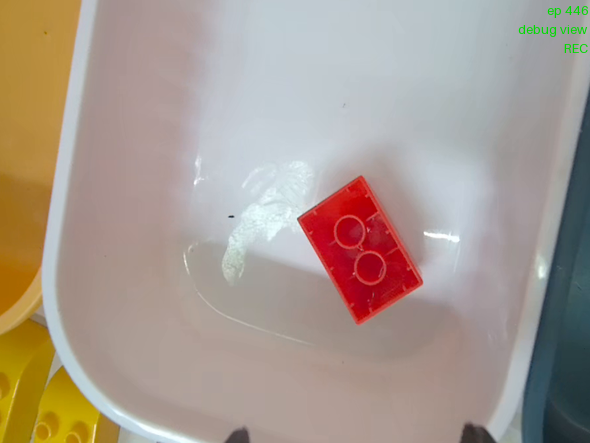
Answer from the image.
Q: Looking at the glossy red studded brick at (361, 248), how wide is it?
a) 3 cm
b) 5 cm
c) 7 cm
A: a) 3 cm
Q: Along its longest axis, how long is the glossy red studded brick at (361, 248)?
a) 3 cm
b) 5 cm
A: b) 5 cm
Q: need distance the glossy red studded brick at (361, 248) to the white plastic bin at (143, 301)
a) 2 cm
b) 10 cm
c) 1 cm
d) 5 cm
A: b) 10 cm
